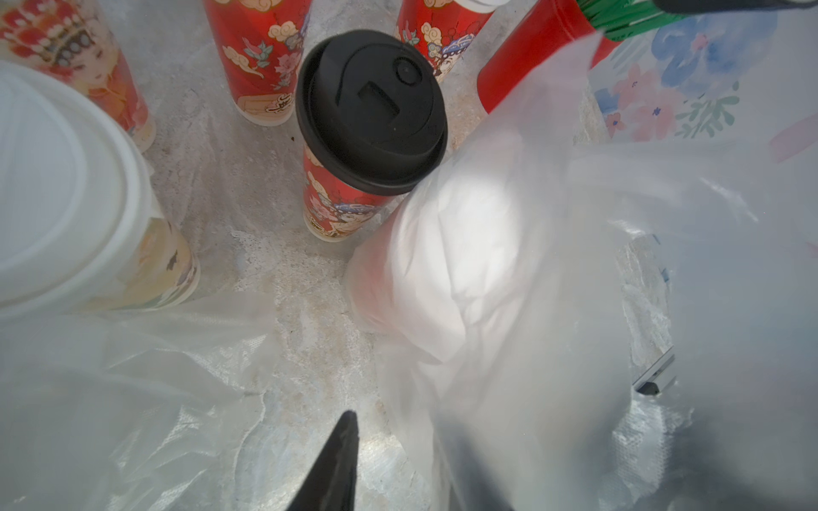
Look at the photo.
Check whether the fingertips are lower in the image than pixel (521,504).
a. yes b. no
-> b. no
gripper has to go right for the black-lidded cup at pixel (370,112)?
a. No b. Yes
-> a. No
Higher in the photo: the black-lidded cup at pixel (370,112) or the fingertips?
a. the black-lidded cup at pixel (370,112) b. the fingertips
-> a. the black-lidded cup at pixel (370,112)
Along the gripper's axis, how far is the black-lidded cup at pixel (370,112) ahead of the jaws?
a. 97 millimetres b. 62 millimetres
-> a. 97 millimetres
